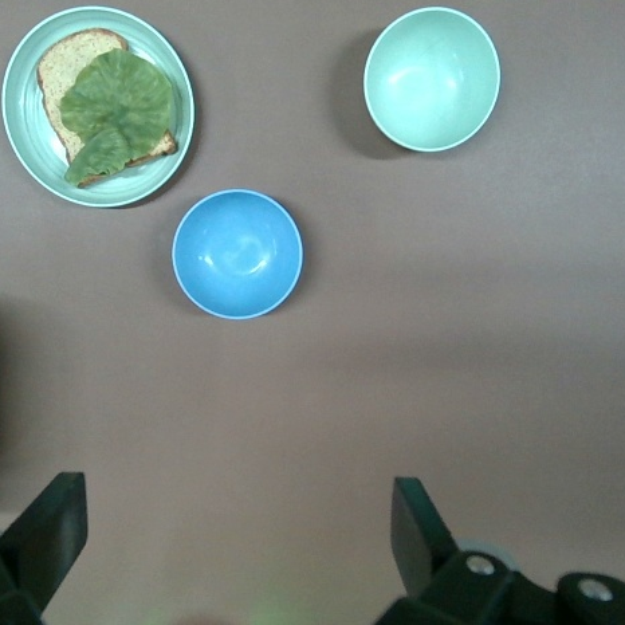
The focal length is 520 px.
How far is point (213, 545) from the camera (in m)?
0.66
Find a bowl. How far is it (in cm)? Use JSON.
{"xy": [433, 67], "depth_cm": 54.8}
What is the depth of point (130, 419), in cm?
62.8
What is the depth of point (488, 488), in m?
0.65
